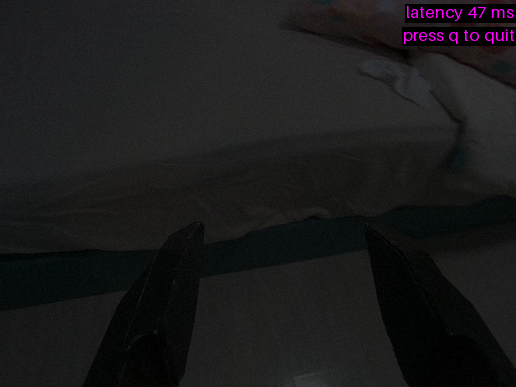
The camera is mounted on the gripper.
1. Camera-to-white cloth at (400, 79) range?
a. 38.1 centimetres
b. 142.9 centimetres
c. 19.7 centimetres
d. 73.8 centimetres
d. 73.8 centimetres
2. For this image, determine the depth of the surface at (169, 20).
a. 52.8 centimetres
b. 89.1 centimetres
b. 89.1 centimetres
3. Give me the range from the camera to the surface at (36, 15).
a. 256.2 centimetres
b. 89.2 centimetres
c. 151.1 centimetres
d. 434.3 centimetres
b. 89.2 centimetres
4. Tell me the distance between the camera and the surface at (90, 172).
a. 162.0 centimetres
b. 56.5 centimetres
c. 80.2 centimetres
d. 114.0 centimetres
b. 56.5 centimetres
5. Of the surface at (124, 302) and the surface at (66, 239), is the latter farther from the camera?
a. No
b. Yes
b. Yes
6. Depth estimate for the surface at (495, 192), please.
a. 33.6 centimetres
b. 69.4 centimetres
b. 69.4 centimetres
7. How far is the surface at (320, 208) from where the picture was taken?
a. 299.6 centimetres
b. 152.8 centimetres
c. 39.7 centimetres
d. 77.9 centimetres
d. 77.9 centimetres
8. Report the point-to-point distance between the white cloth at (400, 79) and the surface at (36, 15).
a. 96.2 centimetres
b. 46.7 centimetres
a. 96.2 centimetres
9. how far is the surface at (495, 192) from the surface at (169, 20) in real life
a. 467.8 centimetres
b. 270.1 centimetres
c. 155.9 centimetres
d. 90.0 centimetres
d. 90.0 centimetres
